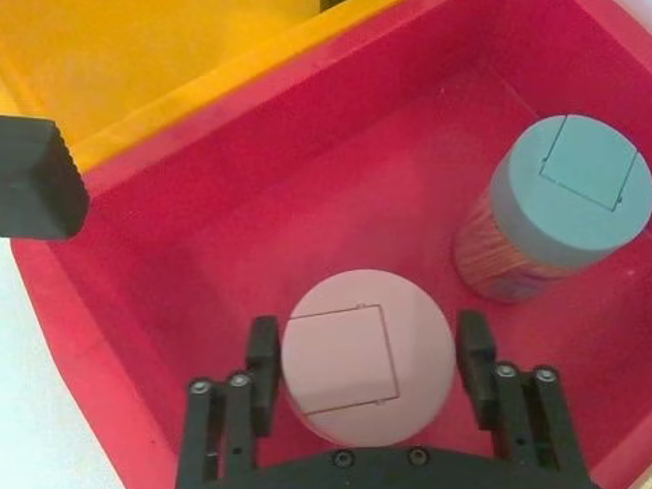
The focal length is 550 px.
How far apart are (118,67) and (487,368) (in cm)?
23.3

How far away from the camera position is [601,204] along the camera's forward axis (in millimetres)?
170

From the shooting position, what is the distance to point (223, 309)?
0.24 m

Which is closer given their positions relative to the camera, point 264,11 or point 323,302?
point 323,302

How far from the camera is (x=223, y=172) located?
22.0cm

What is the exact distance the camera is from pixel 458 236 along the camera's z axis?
0.24 meters

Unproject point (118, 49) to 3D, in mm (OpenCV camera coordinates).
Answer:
(-106, -100, 280)

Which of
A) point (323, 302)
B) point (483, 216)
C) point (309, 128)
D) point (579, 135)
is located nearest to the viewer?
point (323, 302)

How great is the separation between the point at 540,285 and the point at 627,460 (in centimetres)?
7.0

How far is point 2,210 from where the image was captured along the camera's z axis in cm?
7.2

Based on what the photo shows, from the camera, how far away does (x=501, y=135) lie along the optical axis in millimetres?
266

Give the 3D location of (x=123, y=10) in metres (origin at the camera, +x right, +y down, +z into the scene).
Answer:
(-0.107, -0.124, 0.288)

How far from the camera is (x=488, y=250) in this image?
0.20 meters

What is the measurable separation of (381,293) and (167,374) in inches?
4.61

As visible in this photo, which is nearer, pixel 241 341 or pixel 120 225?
pixel 120 225

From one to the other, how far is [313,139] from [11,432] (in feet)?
0.57

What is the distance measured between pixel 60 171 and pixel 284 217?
181 millimetres

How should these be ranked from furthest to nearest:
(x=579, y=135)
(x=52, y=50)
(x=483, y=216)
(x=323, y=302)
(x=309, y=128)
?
(x=52, y=50) → (x=309, y=128) → (x=483, y=216) → (x=579, y=135) → (x=323, y=302)

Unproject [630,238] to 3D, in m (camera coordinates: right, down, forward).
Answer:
(0.095, -0.002, 0.166)

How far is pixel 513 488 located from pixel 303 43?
0.16 metres

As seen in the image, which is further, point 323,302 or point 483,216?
point 483,216

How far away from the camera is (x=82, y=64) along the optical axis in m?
0.28

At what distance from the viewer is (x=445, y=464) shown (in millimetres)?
109
